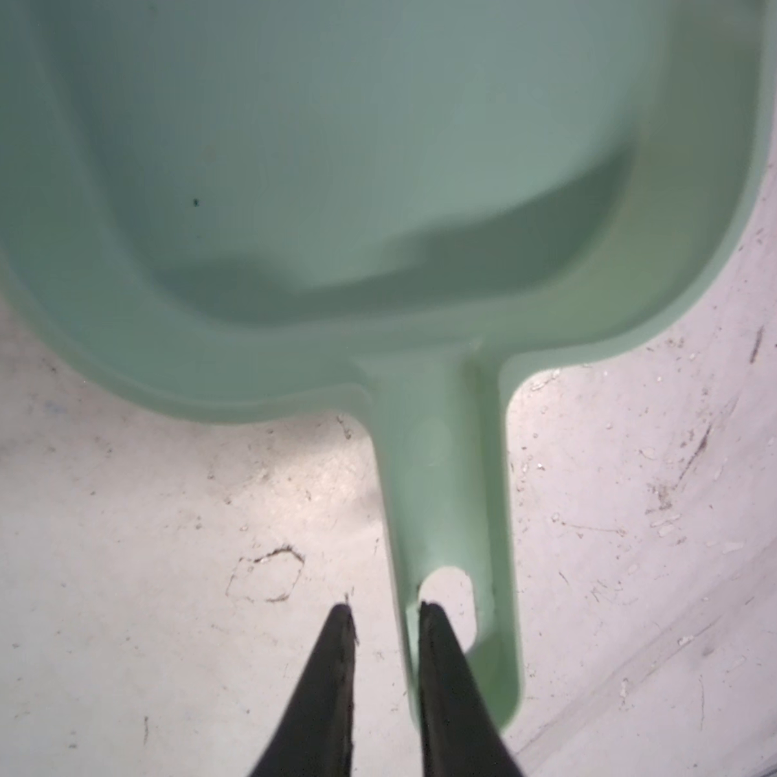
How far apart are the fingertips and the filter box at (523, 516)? I can't see the filter box here.
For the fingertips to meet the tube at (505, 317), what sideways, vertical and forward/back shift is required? This image doesn't seem to have a tube in it.
How far to the side of the end effector does the dustpan at (353, 169) lie? For the fingers to line up with the dustpan at (353, 169), the hand should shift 7 mm to the left.
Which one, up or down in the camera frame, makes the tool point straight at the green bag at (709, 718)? I'd need a view that shows the green bag, and this one doesn't.
